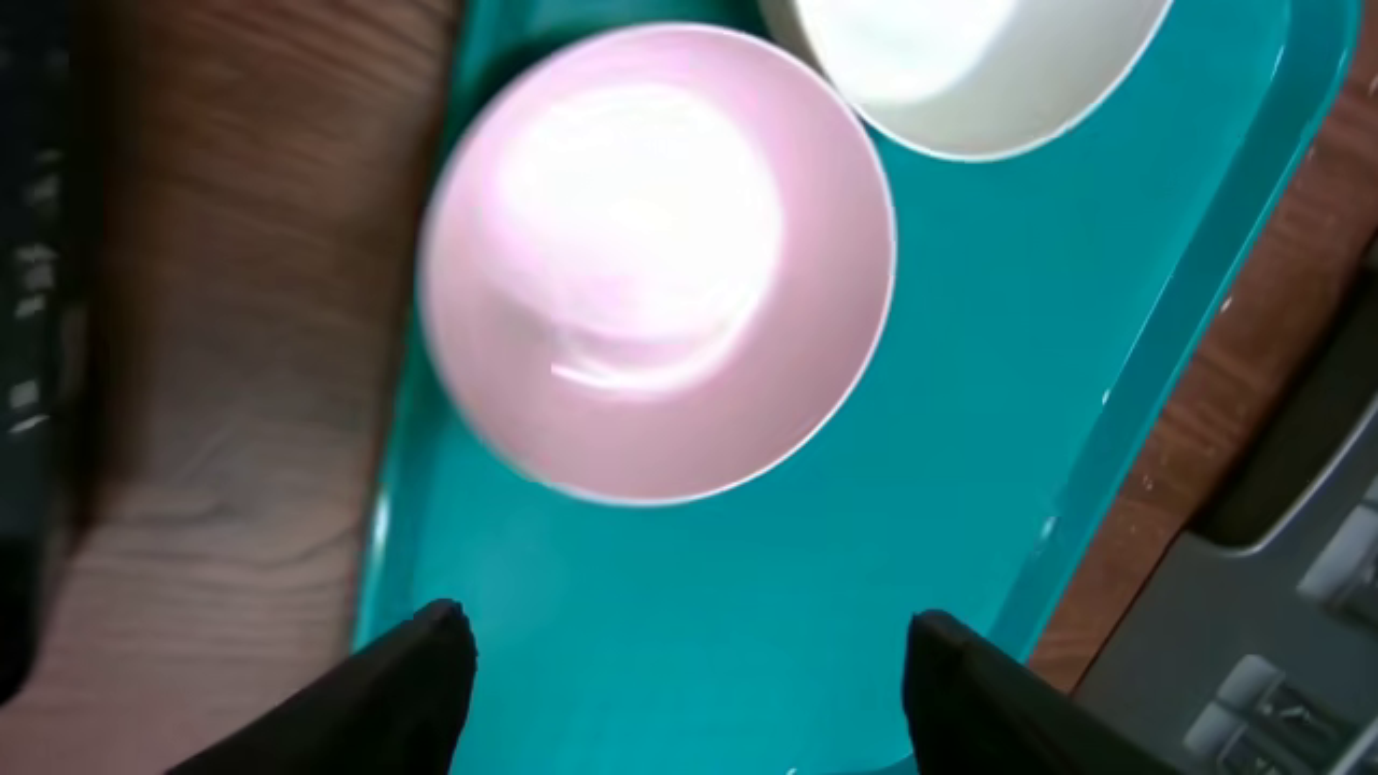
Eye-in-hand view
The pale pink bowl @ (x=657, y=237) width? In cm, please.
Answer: 11.6 cm
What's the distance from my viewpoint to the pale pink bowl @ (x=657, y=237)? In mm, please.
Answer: 203 mm
